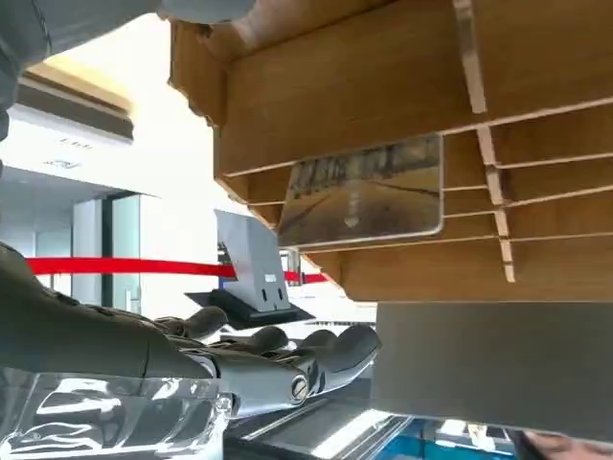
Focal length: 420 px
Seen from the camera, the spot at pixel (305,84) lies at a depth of 16.1cm.
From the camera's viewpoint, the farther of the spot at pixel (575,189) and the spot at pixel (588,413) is the spot at pixel (588,413).
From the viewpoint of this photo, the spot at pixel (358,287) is 26.6cm away.
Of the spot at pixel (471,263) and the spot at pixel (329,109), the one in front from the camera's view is the spot at pixel (329,109).
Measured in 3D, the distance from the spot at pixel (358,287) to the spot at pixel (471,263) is 6.8cm.
